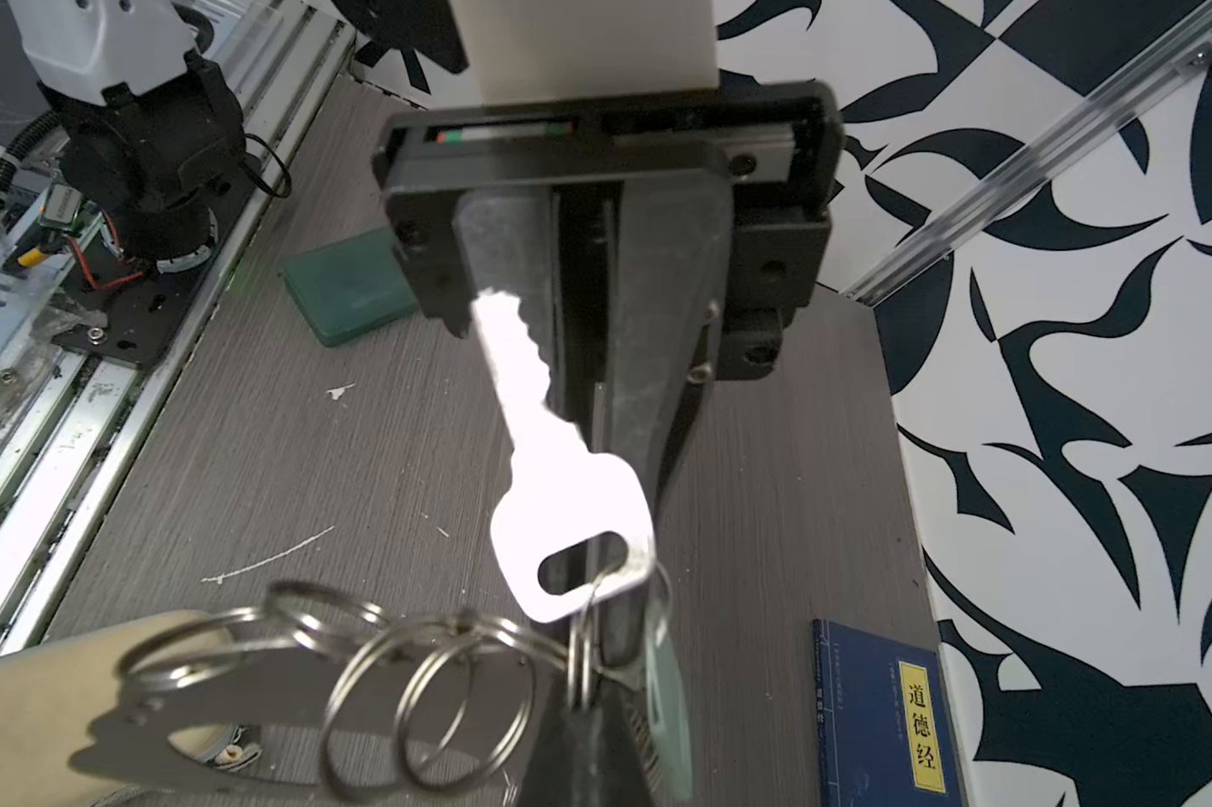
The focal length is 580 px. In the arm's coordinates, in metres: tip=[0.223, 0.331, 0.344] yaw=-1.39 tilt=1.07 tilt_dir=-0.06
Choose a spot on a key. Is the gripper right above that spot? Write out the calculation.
Key: at (564, 499)
Where the gripper would land: (355, 748)
Gap right in the image ≈ -0.007 m, ignoring height (the point only appears right of the landing spot because of the viewpoint)
Gap up in the image ≈ 0.029 m
Image right, in the arm's axes = (cos(yaw), sin(yaw)) = (cos(-1.39), sin(-1.39)) = (0.180, -0.984)
Image up, in the arm's axes = (-sin(yaw), cos(yaw)) = (0.984, 0.180)
Move = gap right * image right + gap up * image up = -0.007 * (0.180, -0.984) + 0.029 * (0.984, 0.180) = (0.027, 0.012) m
New position = tip + move = (0.223, 0.331) + (0.027, 0.012) = (0.250, 0.343) m
Distance to move = sqrt(0.027^2 + 0.012^2) = 0.030 m
Lined up (within 0.02 m)? 0.030 >= 0.02, so no
